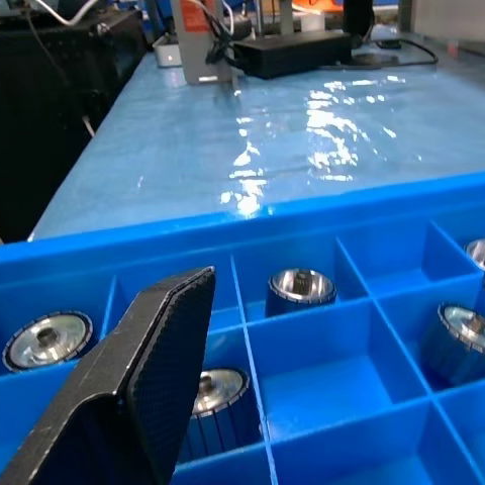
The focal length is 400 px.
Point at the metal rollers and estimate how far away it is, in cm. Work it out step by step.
Position in the image: (299, 286)
Edges: (266, 295), (331, 281)
Size in pixels = √((331 - 266)² + (295 - 281)²) = 66 px
Physical size ≈ 3.1 cm
Depth = focal length · physical size / size in pixels = 400 · 3.1 / 66 = 18.8 cm
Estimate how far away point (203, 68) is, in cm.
67.7
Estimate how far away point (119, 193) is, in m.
0.353
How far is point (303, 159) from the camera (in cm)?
40.4
